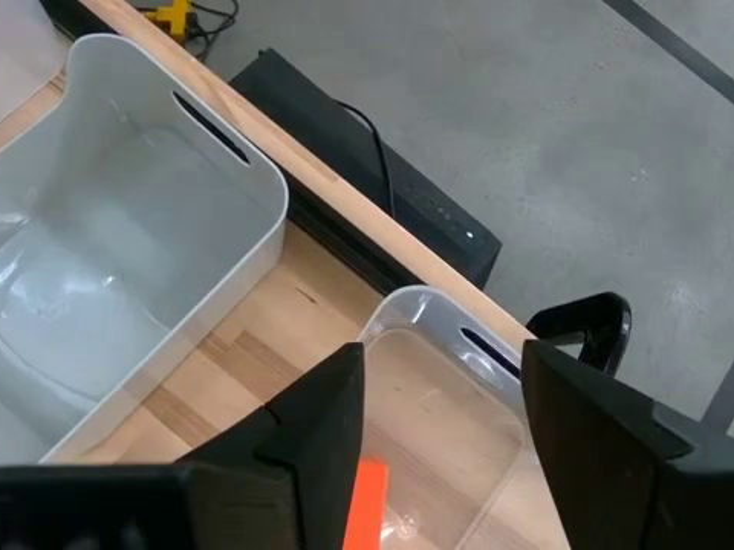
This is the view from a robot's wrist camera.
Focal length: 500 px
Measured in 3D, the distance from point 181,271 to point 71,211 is 8 centimetres.
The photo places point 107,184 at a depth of 32 centimetres.
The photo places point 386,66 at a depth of 136 centimetres.
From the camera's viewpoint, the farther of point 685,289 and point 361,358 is point 685,289.
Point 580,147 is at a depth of 134 centimetres.
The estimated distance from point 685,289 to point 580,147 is 48 centimetres.
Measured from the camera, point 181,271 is 32 centimetres away.
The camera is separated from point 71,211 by 32 centimetres.
